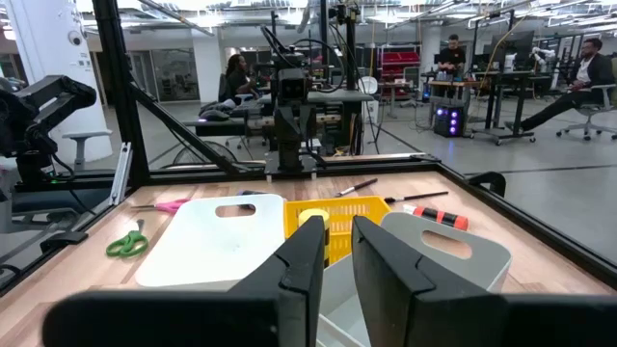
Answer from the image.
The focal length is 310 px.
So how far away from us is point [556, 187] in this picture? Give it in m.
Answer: 2.96m
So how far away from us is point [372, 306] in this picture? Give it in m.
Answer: 0.08m
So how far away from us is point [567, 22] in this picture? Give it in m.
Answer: 4.46m
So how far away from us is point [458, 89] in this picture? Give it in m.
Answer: 4.81m
